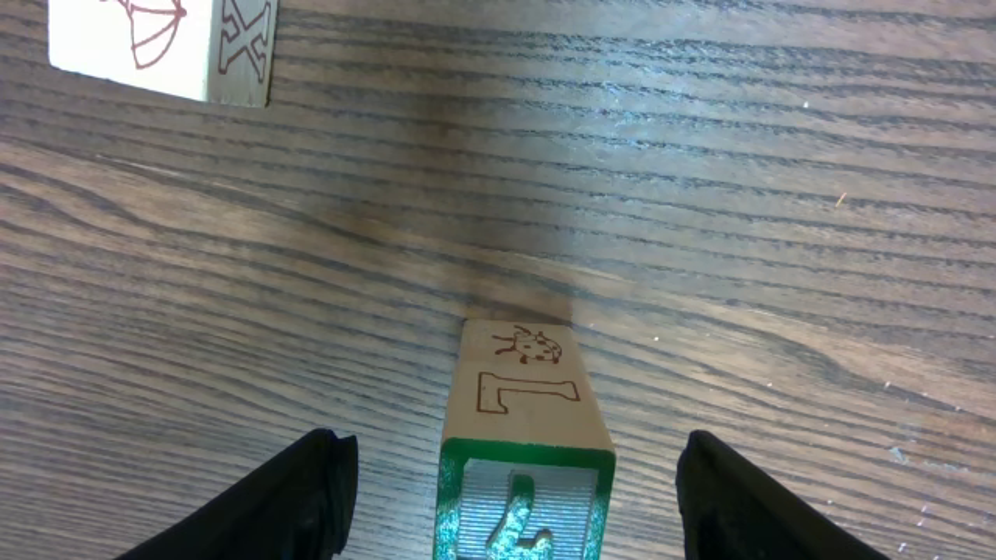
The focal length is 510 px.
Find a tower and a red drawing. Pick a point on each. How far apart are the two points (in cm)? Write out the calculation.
Tower: at (522, 411), depth ≈ 9.4 cm
Red drawing: at (164, 49), depth ≈ 9.4 cm
Gap across the image ≈ 9.5 cm
Depth gap = 9.4 − 9.4 = 0.0 cm
Straight-line distance = √(gap across the image² + depth gap²) = √(9.5² + 0.0²) = 9.5 cm
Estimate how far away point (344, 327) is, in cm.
14.1
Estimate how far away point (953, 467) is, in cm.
15.5
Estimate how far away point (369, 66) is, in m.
0.12
